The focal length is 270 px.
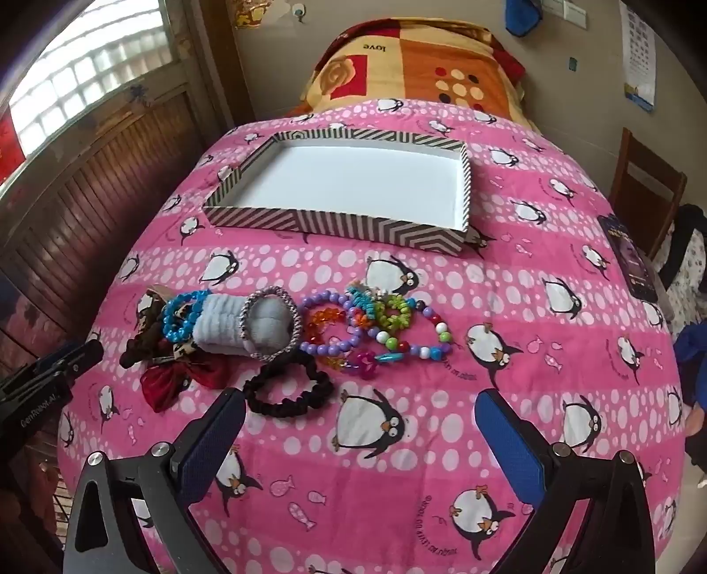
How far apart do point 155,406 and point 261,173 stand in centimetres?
36.7

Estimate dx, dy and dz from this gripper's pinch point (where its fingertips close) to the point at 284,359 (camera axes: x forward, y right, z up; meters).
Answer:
(0.070, -0.055, 0.002)

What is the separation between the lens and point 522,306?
0.227 metres

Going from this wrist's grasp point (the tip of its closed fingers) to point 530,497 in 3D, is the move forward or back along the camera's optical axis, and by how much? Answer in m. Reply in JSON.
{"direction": "back", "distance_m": 0.073}

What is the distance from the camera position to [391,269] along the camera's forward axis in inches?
10.19

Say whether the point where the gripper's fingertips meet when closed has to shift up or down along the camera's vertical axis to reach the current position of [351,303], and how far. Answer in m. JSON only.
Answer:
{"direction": "up", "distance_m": 0.045}

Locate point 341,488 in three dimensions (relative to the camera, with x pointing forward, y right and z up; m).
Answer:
(0.162, -0.010, -0.123)

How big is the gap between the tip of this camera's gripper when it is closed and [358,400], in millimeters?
74

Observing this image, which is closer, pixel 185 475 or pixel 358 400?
pixel 185 475

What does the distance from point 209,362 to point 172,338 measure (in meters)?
0.040

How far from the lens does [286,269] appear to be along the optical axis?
271mm

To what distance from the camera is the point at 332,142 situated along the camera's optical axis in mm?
398

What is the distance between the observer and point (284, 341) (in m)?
0.210

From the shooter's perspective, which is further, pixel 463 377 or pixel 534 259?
pixel 534 259

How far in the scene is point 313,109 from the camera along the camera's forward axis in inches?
21.08

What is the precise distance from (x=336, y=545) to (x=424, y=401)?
12.7 cm

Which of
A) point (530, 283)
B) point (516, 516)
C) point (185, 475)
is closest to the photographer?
point (185, 475)

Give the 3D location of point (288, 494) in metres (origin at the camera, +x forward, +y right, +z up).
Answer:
(0.161, -0.049, -0.131)

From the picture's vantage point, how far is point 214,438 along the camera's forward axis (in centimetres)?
8.0

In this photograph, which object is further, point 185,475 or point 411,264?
point 411,264

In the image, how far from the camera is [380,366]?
8.26 inches

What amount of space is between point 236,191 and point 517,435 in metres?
0.427

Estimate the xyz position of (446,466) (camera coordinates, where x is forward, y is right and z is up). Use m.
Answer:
(0.164, 0.064, -0.109)

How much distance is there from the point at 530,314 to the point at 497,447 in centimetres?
18.3

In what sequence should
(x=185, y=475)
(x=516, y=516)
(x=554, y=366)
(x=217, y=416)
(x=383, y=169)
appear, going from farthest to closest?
1. (x=383, y=169)
2. (x=554, y=366)
3. (x=516, y=516)
4. (x=217, y=416)
5. (x=185, y=475)

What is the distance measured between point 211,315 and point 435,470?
20.8 cm

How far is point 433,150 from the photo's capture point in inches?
14.25
